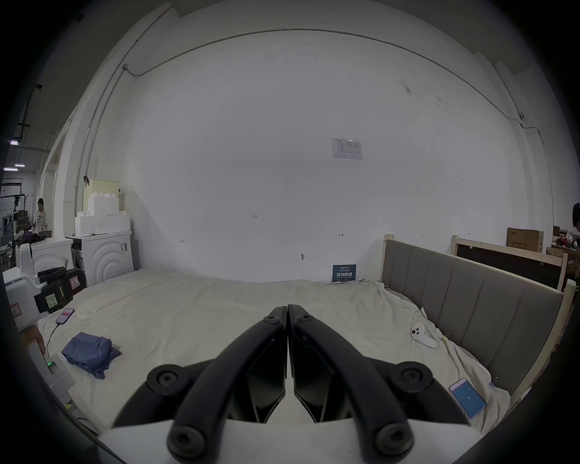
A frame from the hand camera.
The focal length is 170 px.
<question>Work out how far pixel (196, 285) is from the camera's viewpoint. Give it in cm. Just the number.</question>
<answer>99.2</answer>
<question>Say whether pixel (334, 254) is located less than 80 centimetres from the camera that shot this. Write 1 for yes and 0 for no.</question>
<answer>0</answer>
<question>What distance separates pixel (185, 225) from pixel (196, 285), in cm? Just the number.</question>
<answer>51.8</answer>
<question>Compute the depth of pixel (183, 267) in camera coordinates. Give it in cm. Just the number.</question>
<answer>124.2</answer>
